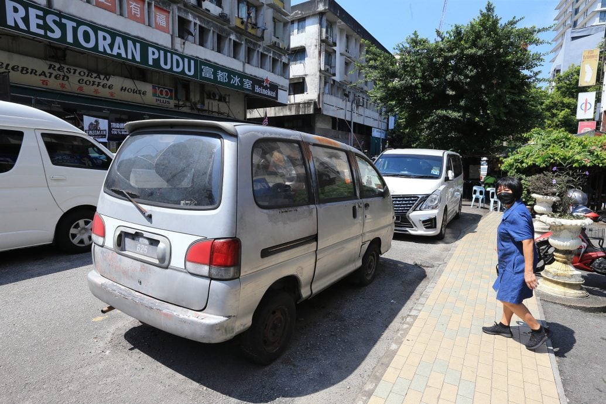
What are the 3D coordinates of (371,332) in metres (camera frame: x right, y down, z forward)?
(0.71, 1.36, 3.61)

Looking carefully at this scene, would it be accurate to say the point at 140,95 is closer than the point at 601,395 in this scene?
No

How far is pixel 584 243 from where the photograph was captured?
16.4 feet

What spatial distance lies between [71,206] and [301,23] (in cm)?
3519

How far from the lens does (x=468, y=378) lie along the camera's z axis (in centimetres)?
281

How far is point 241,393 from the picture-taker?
2.54 metres

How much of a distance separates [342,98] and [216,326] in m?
38.4

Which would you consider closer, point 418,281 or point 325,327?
point 325,327

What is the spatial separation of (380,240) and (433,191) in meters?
3.08

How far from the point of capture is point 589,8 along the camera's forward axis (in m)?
74.5

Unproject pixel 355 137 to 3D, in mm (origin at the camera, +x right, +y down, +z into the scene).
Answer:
(6361, -7810, 42031)

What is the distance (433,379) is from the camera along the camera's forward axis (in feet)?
9.12

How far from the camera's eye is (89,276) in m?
3.06

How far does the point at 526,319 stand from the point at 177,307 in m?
3.07

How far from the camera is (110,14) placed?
578 inches

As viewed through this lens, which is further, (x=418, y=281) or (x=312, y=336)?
(x=418, y=281)

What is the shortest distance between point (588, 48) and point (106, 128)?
1991 inches

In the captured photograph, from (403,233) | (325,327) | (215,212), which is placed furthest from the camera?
(403,233)

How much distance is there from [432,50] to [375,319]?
558 inches

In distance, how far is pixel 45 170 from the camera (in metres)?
5.11

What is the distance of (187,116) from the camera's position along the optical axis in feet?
64.5

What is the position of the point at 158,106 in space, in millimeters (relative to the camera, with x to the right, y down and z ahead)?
(-7413, -4927, 17922)

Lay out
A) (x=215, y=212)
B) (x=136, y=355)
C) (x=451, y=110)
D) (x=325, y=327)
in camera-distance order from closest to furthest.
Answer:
(x=215, y=212)
(x=136, y=355)
(x=325, y=327)
(x=451, y=110)
